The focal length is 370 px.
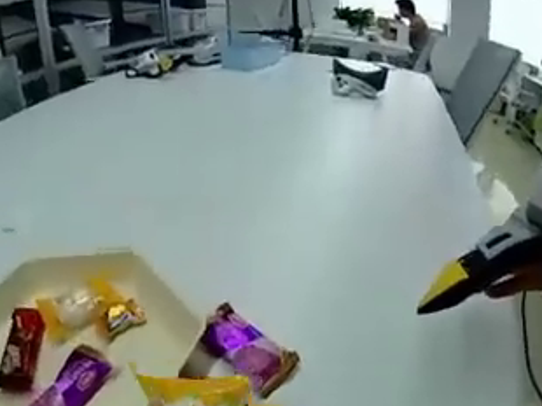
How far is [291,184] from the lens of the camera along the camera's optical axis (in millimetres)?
527

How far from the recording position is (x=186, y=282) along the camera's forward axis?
1.123ft

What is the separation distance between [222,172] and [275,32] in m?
1.616

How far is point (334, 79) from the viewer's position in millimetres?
1025

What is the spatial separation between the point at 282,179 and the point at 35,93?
7.581 ft

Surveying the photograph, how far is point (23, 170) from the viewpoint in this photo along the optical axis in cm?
55.3

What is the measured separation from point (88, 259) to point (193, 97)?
0.711 m

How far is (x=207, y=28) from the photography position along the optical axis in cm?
403.5

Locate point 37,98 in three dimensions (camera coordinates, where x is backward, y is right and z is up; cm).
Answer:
(-208.8, -153.4, 77.1)

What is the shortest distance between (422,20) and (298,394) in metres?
4.431

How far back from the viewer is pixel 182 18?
353.7 centimetres

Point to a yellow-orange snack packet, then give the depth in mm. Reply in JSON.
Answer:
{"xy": [193, 394], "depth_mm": 132}

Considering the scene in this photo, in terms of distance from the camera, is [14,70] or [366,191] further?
[14,70]

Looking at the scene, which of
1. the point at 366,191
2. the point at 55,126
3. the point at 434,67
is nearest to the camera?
the point at 366,191

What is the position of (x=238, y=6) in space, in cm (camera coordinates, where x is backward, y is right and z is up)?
(-457.0, -30.1, 271.0)

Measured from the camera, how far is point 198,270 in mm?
359

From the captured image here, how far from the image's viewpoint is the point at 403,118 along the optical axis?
0.876 meters

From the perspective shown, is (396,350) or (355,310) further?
(355,310)

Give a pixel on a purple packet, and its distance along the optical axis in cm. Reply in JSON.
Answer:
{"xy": [242, 347], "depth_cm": 26.2}
